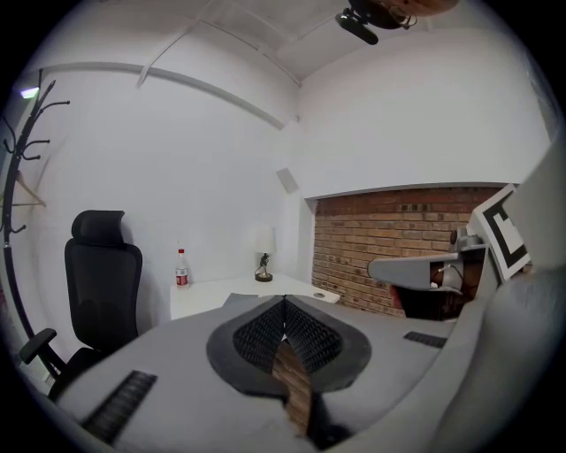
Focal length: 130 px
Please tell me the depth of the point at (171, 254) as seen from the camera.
about 64.4 cm
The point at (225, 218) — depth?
about 88.8 cm
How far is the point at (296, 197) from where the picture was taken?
about 120.3 cm
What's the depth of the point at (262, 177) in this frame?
about 109.5 cm
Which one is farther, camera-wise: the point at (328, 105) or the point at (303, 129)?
the point at (303, 129)
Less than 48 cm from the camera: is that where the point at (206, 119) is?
no
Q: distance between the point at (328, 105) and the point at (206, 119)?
about 113.4 cm
